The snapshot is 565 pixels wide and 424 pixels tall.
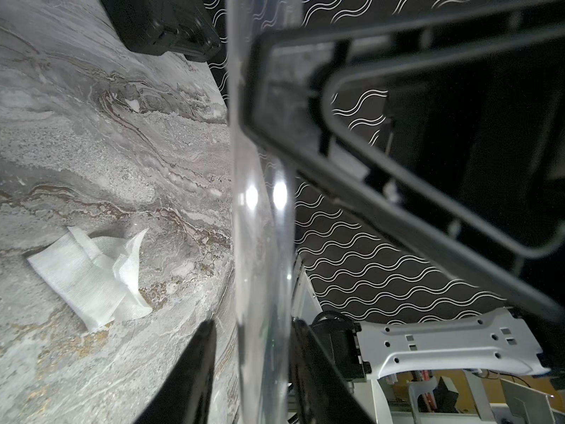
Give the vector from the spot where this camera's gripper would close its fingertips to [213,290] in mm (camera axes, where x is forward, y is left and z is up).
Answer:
(241, 90, -60)

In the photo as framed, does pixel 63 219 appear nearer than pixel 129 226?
Yes

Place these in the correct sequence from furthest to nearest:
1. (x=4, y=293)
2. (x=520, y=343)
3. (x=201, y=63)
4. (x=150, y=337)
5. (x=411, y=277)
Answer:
1. (x=411, y=277)
2. (x=201, y=63)
3. (x=520, y=343)
4. (x=150, y=337)
5. (x=4, y=293)

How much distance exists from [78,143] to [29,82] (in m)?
0.059

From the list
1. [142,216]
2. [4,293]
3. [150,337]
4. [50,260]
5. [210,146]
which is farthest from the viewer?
[210,146]

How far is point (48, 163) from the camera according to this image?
18.5 cm

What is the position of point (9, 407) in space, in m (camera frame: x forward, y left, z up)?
(0.136, 0.172, -0.116)

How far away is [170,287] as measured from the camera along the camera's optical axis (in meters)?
0.270

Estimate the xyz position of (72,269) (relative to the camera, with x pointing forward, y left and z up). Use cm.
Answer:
(18.3, 17.8, -4.6)

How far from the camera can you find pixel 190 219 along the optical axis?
0.333 meters

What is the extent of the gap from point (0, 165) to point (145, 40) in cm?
25.6

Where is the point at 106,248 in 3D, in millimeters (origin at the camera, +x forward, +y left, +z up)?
(214, 172, -34)

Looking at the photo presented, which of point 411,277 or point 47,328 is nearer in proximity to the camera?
point 47,328

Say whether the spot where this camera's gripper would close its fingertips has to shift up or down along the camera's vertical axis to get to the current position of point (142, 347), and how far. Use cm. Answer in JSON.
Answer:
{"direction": "down", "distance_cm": 7.8}

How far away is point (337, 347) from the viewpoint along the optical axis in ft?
1.181

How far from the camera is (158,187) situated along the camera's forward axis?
294 millimetres

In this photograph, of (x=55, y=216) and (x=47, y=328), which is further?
(x=55, y=216)

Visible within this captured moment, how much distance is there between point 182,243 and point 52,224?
143mm

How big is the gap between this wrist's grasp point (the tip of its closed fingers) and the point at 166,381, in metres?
0.037

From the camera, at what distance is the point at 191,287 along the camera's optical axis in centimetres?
30.0

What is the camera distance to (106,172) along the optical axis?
23.3cm

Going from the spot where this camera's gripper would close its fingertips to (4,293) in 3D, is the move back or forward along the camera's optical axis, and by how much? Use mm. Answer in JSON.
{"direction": "forward", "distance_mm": 47}

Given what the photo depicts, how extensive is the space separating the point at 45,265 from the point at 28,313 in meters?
0.033

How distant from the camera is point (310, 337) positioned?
3.29 inches

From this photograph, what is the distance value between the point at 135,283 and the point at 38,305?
7.9 cm

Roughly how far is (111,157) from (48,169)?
65 mm

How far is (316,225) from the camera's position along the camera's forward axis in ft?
2.163
